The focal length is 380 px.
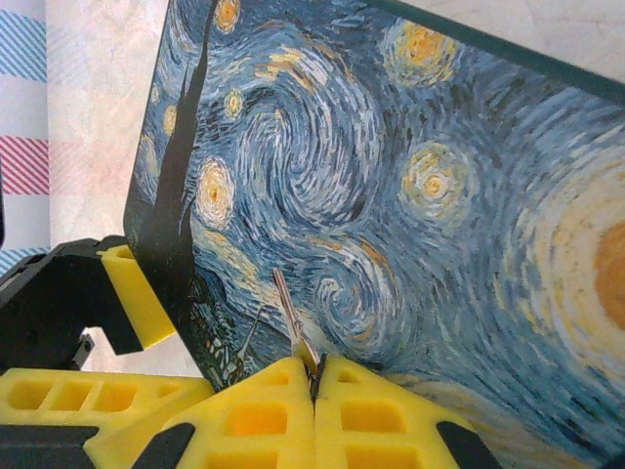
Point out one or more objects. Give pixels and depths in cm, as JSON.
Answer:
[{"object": "key", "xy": [290, 313], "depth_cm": 10.3}]

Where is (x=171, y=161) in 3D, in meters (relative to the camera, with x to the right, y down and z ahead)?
(-0.051, -0.028, 0.143)

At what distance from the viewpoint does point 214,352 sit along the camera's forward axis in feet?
0.423

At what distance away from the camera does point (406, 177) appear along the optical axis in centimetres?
7.7

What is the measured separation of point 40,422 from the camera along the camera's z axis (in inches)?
4.05

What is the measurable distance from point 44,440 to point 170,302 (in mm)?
59

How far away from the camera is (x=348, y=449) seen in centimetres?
5.7

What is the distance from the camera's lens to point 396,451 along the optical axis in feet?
0.190

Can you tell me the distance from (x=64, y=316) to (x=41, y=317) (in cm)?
1.7

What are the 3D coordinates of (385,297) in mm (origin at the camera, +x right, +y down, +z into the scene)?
(16, 13, 81)

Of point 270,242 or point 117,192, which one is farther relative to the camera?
point 117,192

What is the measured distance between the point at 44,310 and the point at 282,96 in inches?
5.58

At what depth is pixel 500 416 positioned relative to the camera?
2.61 inches

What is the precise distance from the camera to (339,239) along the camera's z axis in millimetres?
91

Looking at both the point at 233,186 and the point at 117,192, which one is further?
the point at 117,192

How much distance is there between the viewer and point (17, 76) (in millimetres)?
564

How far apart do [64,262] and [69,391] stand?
0.280ft

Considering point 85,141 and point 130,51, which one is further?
point 85,141
